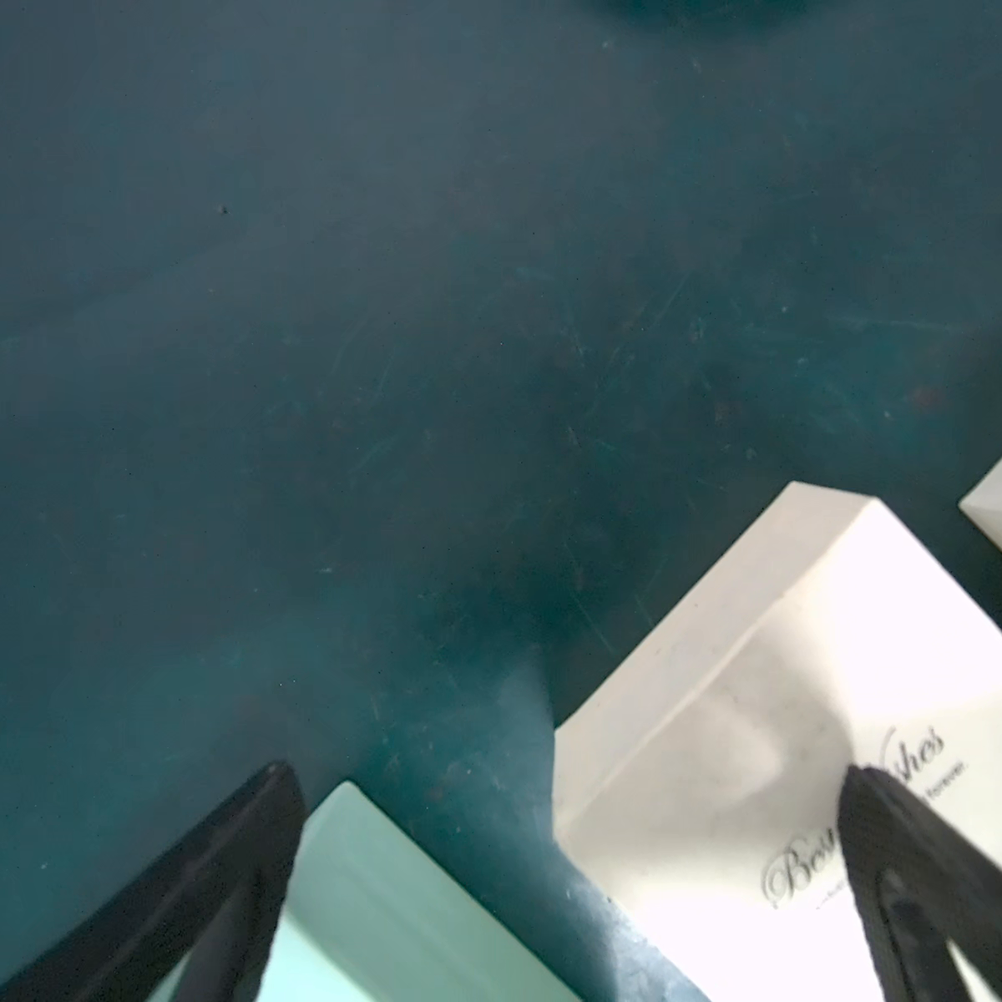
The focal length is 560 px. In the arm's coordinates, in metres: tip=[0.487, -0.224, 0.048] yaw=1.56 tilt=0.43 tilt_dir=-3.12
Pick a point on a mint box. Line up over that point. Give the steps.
Mint box: at (379, 903)
Where the gripper would land: (576, 793)
Error right in the image ≈ -0.039 m
Error up in the image ≈ -0.027 m
Image right, in the arm's axes = (cos(yaw), sin(yaw)) = (cos(1.56), sin(1.56)) = (0.011, 1.000)
Image up, in the arm's axes = (-sin(yaw), cos(yaw)) = (-1.000, 0.011)
Move = error right × image right + error up × image up = -0.039 × (0.011, 1.000) + (-0.027) × (-1.000, 0.011) = (0.027, -0.039) m
Target = tip + move = (0.487, -0.224) + (0.027, -0.039) = (0.514, -0.263) m
Distance to move = √(0.027² + (-0.039)²) = 0.047 m
Lined up already (within 0.02 m)? 0.047 ≥ 0.02, so no
